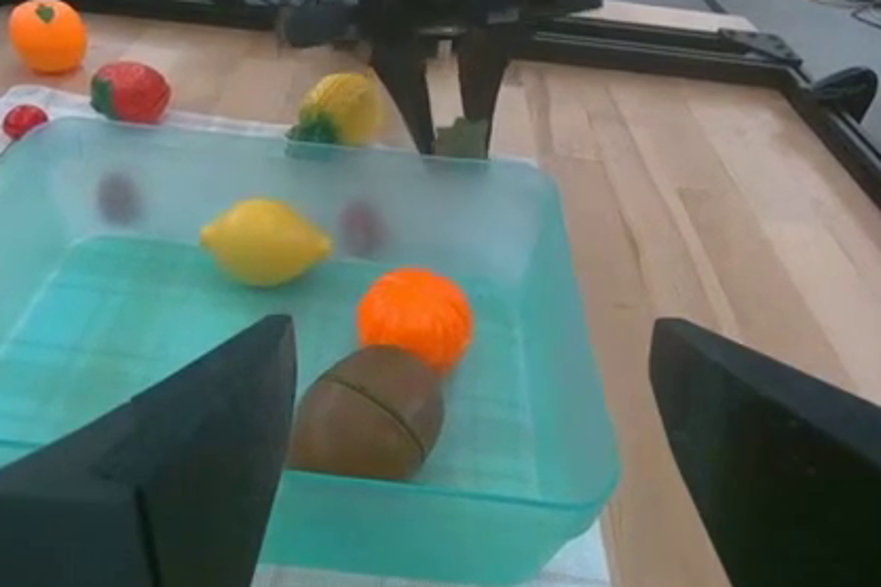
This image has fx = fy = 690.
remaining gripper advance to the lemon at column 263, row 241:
21.2 cm
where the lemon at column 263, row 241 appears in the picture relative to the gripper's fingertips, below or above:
Above
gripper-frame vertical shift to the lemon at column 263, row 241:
Down 5.7 cm
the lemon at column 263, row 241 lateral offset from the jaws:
Left 7.6 cm
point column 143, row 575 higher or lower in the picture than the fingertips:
Lower
